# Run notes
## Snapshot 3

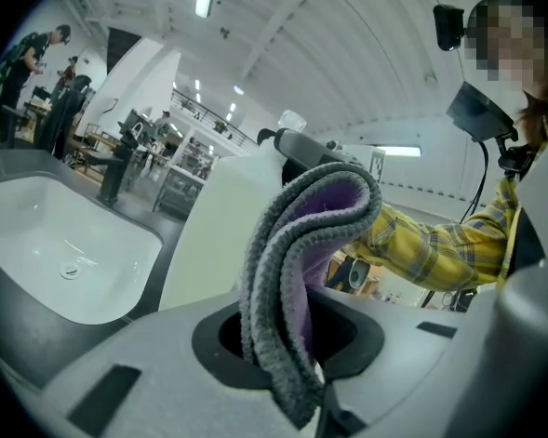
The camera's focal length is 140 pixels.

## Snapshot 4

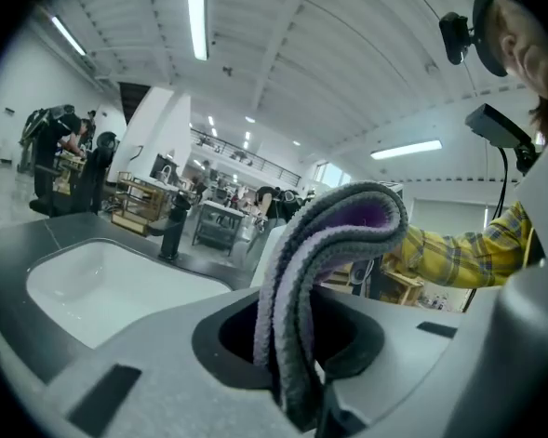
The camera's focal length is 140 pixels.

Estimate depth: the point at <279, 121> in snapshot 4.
258 cm.
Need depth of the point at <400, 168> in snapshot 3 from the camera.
218 cm.
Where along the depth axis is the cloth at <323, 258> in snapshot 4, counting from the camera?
7 cm.
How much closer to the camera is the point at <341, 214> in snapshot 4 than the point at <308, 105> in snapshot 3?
206 cm.
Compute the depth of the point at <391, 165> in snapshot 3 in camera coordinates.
231 cm.
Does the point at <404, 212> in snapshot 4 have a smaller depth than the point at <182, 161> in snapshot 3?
Yes.
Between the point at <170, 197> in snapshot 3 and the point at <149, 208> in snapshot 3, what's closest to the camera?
The point at <149, 208> in snapshot 3.
